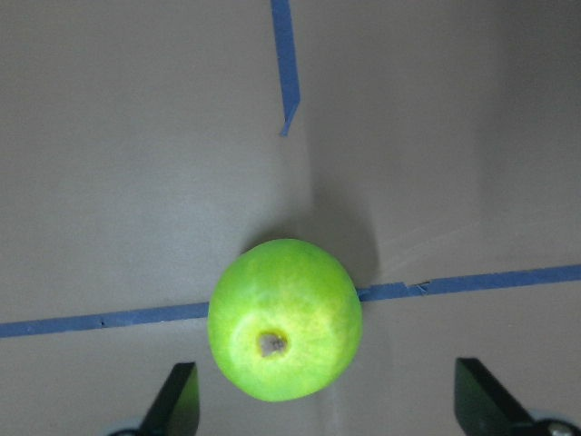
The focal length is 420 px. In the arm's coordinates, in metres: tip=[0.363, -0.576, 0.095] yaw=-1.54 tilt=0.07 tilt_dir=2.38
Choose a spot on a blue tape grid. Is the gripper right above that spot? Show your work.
Blue tape grid: pixel (557, 274)
Spot straight below the gripper: (322, 333)
Gap right in the picture ≈ 0.138 m
Gap up in the picture ≈ 0.007 m
Picture right, in the arm's axes = (cos(yaw), sin(yaw)) = (cos(-1.54), sin(-1.54)) = (0.031, -1.000)
Picture up, in the arm's axes = (-sin(yaw), cos(yaw)) = (1.000, 0.031)
Move = gap right * picture right + gap up * picture up = 0.138 * (0.031, -1.000) + 0.007 * (1.000, 0.031) = (0.011, -0.138) m
Target = tip + move = (0.363, -0.576) + (0.011, -0.138) = (0.374, -0.714) m
Length of the move = sqrt(0.011^2 + (-0.138)^2) = 0.138 m
Lined up (within 0.02 m)? 0.138 >= 0.02, so no
